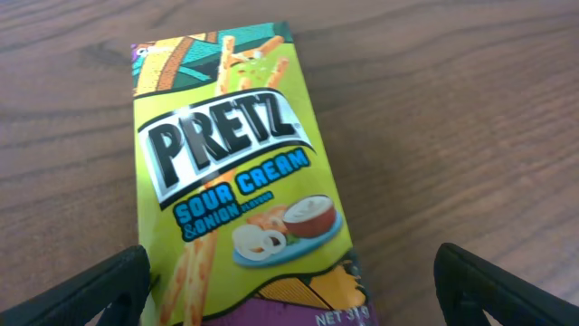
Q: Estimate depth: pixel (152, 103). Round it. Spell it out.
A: Five inches
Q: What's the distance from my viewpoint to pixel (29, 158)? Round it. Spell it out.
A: Six inches
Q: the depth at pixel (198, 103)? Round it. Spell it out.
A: Five inches
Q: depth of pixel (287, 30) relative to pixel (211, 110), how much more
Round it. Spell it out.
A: One inch
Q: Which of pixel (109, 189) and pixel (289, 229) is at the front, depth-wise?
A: Pixel (289, 229)
